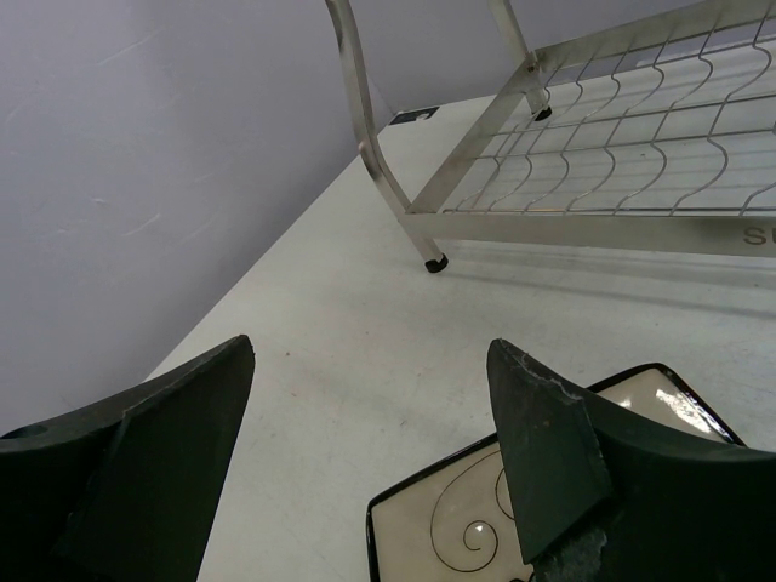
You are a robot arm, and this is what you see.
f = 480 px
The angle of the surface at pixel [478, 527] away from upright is 88°.
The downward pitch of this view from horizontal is 34°.
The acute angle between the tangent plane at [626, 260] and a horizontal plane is 0°.
